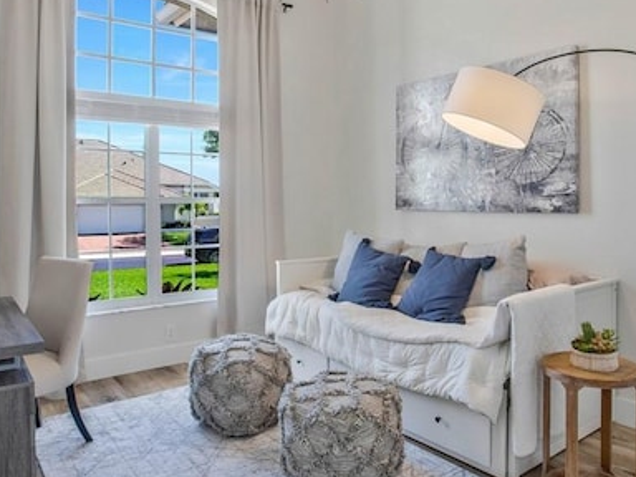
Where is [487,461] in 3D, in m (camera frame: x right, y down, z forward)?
(0.76, 0.98, 2.47)

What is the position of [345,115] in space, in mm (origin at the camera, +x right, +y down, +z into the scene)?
(255, -1136, 4889)

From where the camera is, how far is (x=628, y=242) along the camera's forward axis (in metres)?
2.98

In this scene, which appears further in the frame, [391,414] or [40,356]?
[40,356]

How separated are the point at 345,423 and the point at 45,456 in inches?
60.7

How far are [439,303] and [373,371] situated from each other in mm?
519

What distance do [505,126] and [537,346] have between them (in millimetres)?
1054

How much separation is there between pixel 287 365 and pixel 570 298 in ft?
4.94

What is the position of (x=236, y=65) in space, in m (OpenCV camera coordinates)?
(-0.65, -1.39, 4.28)

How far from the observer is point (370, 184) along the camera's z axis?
4675mm

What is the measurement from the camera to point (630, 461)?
263 cm

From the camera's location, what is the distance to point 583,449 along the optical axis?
2.79 meters

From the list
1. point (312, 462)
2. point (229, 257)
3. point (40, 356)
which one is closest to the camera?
point (312, 462)

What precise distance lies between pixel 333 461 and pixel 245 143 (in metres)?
2.75

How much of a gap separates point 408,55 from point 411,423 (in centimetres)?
280

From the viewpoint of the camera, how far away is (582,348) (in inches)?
87.7

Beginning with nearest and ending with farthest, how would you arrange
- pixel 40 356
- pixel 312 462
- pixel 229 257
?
pixel 312 462 → pixel 40 356 → pixel 229 257

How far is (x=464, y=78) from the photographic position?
108 inches

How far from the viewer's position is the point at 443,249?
3509 millimetres

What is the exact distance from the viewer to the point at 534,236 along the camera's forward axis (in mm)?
3430

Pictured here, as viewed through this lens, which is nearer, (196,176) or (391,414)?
(391,414)

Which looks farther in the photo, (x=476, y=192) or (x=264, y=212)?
(x=264, y=212)

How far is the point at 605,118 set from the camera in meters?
3.03
